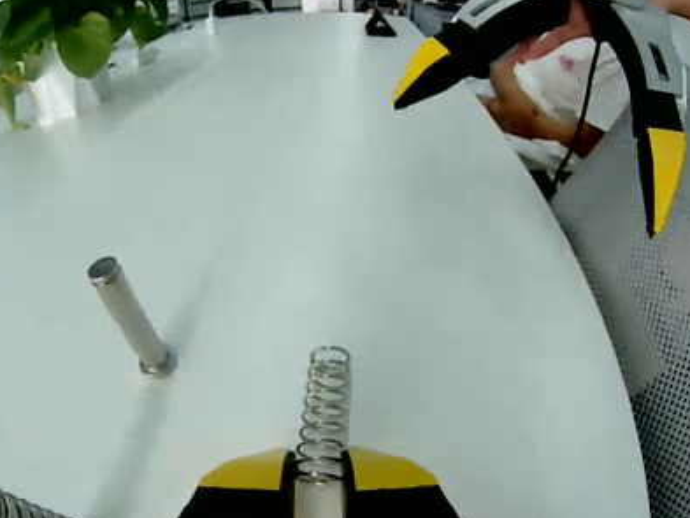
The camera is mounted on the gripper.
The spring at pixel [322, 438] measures 1.6 centimetres across.
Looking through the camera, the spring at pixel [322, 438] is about 12.2 centimetres away.
